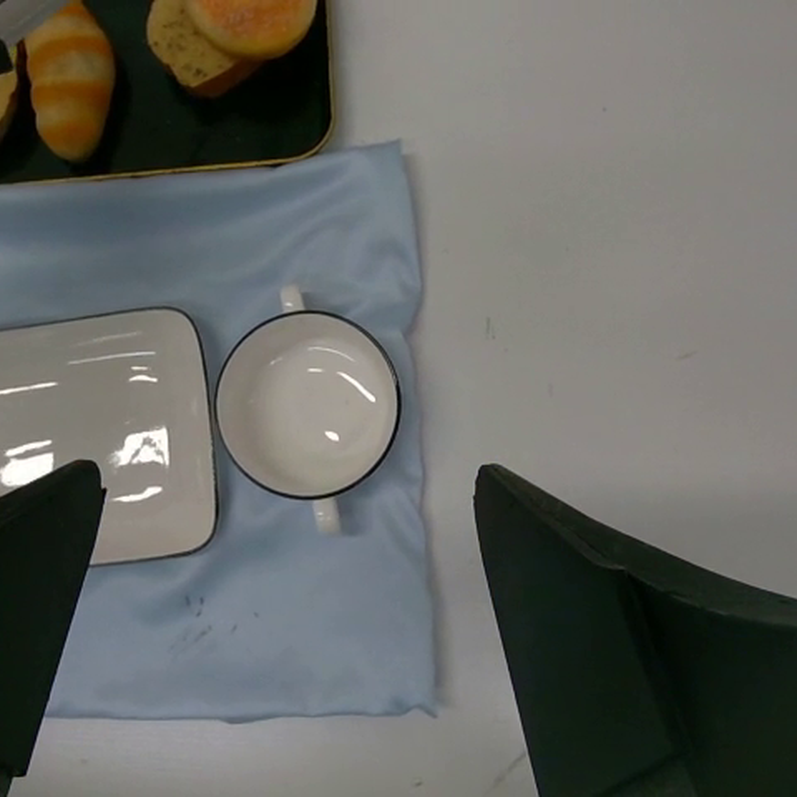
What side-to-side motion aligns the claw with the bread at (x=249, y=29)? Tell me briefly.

Something like 3.4 cm left.

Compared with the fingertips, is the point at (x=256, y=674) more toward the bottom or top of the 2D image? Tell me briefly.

The point at (x=256, y=674) is nearer the bottom of the 2D image than the fingertips.

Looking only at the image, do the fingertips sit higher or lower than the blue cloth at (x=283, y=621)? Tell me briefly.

The fingertips are higher in the image.

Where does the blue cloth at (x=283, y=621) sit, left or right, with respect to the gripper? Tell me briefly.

Left, that's it.

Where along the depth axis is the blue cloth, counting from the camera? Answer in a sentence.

It's roughly 39.8 cm from the lens.

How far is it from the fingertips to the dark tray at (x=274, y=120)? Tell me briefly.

Approximately 36.1 cm.

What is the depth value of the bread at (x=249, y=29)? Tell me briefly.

39.6 cm, roughly.

